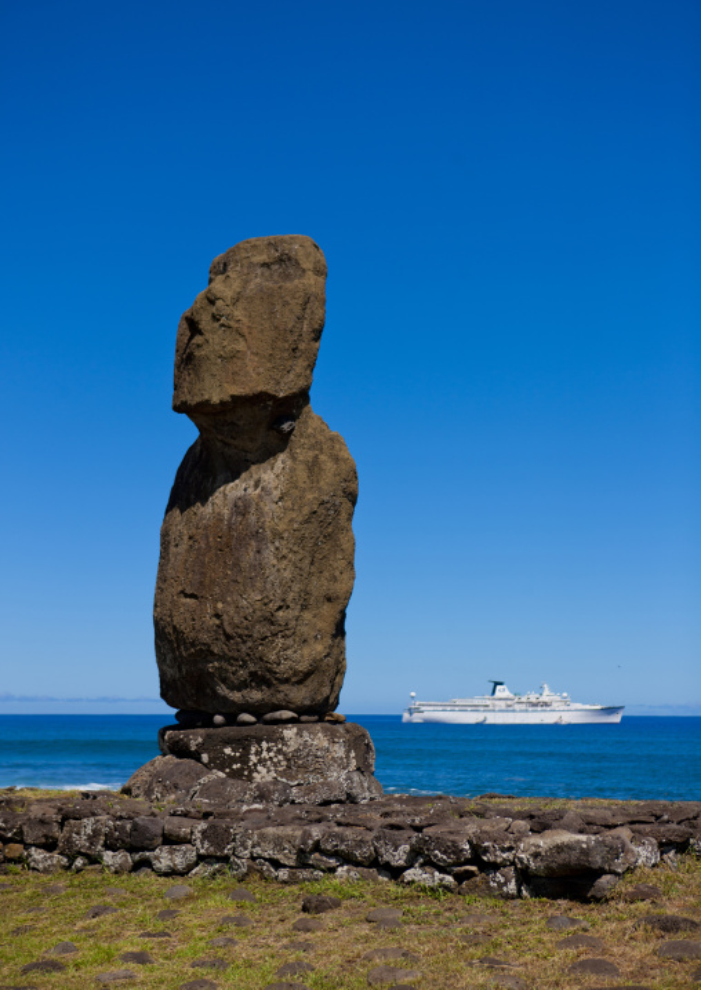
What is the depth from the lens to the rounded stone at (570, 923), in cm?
683.2
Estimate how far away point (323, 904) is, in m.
7.625
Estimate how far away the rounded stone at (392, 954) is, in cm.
641.4
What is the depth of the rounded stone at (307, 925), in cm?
718.8
